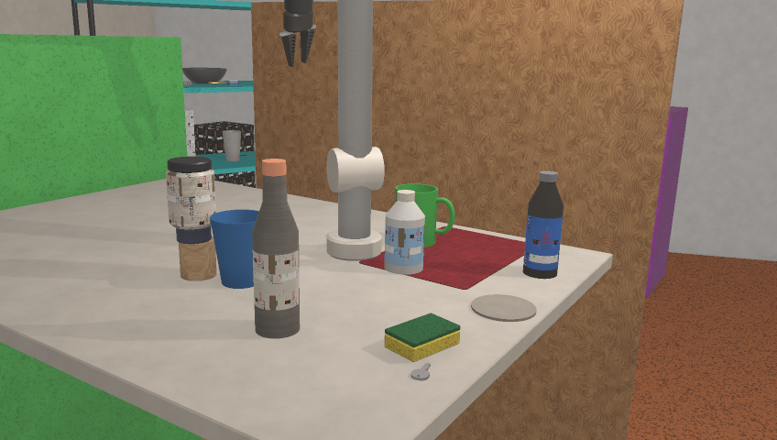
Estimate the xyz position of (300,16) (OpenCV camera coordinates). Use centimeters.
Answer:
(-19.3, -44.2, 145.9)

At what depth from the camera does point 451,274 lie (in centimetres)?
113.2

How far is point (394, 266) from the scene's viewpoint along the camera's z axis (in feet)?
3.697

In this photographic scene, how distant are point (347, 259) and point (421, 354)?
389mm

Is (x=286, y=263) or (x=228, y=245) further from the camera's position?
(x=228, y=245)

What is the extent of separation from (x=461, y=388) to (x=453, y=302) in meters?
0.261

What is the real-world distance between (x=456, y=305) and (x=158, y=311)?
433mm

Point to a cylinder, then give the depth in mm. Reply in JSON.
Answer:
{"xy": [198, 260], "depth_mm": 1069}

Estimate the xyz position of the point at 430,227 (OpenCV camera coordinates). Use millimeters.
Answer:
(79, 15, 1274)

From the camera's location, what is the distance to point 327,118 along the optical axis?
6.398 feet

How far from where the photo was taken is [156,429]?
194.7cm

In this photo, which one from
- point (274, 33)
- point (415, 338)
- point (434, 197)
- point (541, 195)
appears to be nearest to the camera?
point (415, 338)

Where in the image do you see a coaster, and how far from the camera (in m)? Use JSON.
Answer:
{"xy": [503, 308], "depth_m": 0.986}

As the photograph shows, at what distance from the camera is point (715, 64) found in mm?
4132

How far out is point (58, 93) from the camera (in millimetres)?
1535

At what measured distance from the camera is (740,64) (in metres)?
4.100

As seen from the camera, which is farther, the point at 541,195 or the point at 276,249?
the point at 541,195

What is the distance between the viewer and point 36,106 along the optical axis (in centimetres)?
149.7

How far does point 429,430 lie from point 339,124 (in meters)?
0.617
